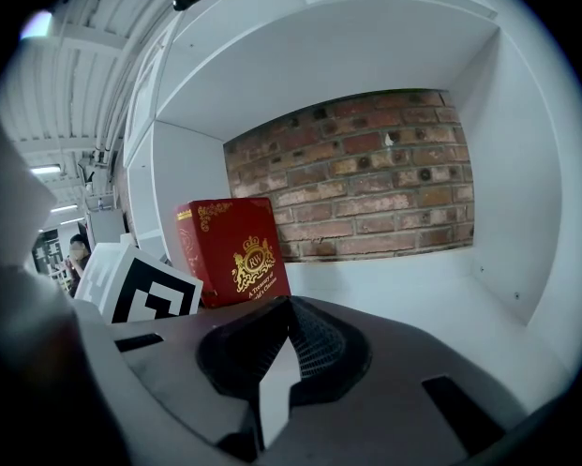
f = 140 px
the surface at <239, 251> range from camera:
7.9 inches
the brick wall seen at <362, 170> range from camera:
13.9 inches
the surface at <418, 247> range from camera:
13.5 inches
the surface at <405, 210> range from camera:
13.3 inches
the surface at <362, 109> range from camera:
12.0 inches
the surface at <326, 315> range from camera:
3.0 inches
